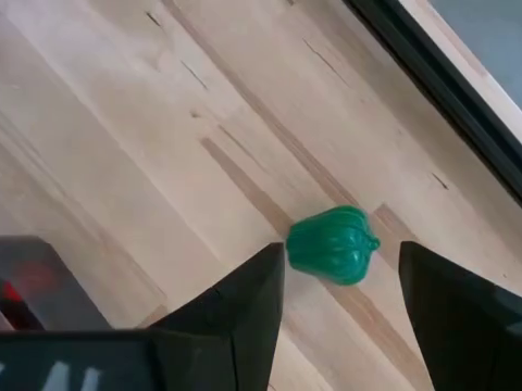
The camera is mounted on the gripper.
What is the lateral distance, with direction, from the gripper tips to the dark edge strip at <435, 76>, in millimetres? Return JSON. Positive means right.
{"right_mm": 69}
how far is the hand from the green pepper at the finger tips
Measure in millimetres. Return JSON.
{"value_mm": 99}
Do the fingers need to come up or go down in the wrist cam's view to aim at the dark edge strip at <435, 76>? Return JSON.
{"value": "up"}
how far in front of the tool tip is the dark edge strip at <435, 76>, along the approach
Measure in millimetres. Return JSON.
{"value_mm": 149}
